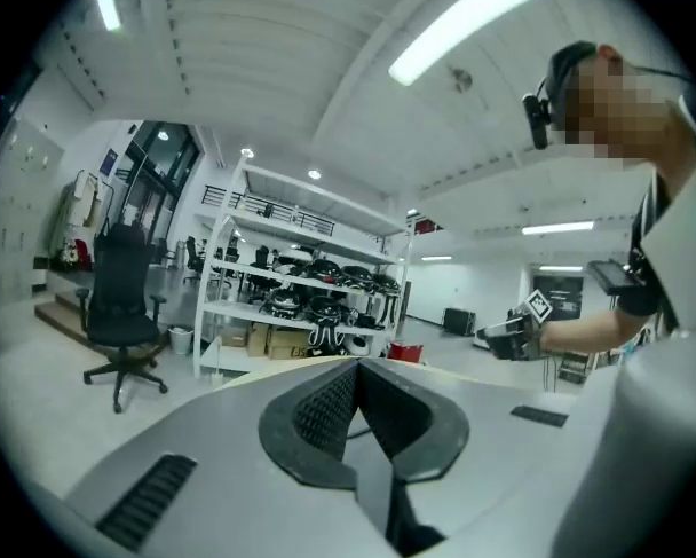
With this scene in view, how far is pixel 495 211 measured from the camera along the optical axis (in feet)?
8.050

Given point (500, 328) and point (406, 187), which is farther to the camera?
point (406, 187)

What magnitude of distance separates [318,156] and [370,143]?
0.718m

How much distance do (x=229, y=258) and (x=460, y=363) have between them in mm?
3852

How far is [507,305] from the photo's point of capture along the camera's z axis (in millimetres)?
3476

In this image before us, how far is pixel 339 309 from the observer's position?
1.694 meters

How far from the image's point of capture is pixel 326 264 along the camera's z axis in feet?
5.618

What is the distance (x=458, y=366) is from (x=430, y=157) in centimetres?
337.9

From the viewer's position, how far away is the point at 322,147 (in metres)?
1.957

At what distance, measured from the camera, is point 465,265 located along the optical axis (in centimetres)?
472.3

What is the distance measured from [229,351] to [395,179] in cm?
315.0

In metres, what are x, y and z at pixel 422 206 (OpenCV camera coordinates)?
(1.303, -1.268, 2.748)

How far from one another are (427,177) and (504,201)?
140.1 cm

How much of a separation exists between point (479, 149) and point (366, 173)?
160.6 cm

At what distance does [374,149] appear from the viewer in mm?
1994

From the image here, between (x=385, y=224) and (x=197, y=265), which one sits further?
(x=197, y=265)

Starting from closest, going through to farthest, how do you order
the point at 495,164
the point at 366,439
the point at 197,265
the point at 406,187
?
the point at 366,439
the point at 495,164
the point at 406,187
the point at 197,265

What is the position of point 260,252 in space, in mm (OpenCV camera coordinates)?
(-1750, -525, 3251)

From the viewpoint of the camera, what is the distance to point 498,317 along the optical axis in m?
3.615

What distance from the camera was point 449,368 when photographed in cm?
244.6

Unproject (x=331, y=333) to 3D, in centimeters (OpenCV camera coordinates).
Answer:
(-15.3, 50.3, 153.9)

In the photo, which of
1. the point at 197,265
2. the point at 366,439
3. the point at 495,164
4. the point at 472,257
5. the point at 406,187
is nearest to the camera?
the point at 366,439
